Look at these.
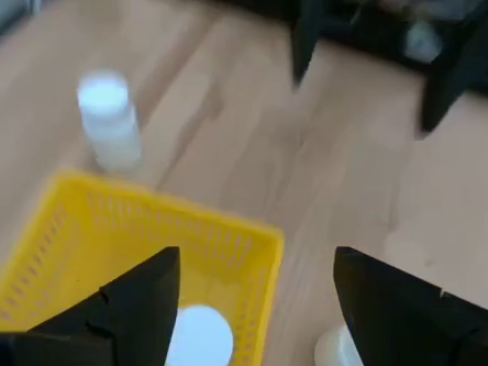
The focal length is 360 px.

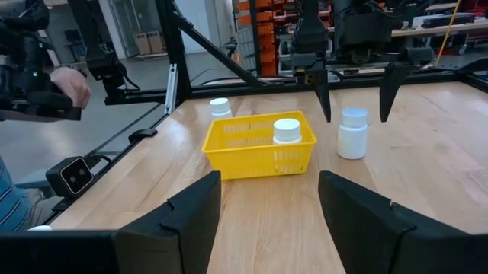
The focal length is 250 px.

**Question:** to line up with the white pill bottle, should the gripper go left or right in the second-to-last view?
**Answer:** left

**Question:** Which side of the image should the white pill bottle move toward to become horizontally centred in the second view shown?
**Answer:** left

